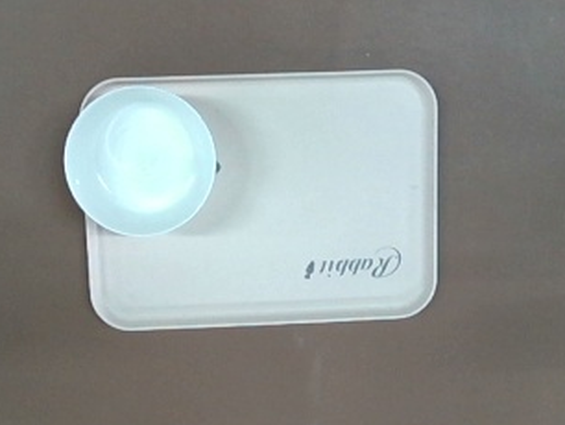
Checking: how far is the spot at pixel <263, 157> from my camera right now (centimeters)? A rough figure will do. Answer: 62 cm
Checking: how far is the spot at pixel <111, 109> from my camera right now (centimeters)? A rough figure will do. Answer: 57 cm
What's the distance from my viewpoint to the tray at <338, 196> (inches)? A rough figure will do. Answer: 25 in
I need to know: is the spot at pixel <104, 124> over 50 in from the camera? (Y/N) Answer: N
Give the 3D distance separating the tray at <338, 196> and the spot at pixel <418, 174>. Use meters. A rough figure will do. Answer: 0.07 m
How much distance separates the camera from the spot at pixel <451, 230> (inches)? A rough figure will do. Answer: 26 in
